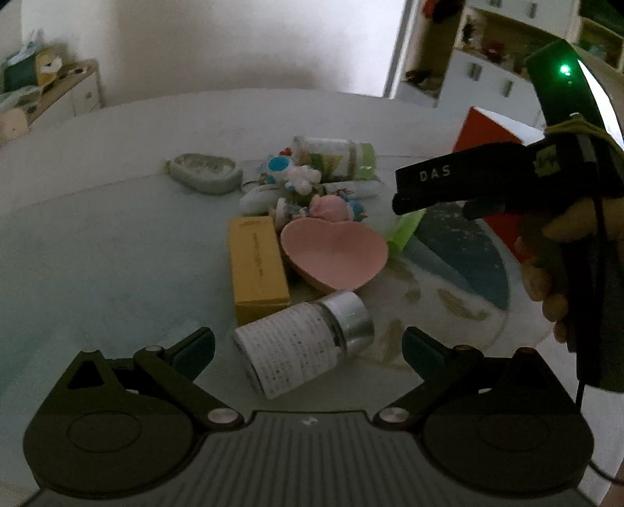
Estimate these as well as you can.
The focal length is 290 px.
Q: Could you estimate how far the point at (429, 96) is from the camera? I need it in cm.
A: 222 centimetres
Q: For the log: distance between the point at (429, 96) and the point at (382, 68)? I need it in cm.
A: 156 centimetres
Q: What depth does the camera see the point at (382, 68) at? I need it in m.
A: 1.08 metres
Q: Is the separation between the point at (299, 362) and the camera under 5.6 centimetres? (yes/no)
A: No
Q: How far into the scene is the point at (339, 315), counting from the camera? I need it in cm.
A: 14 centimetres
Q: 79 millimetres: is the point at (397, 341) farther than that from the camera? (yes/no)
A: Yes
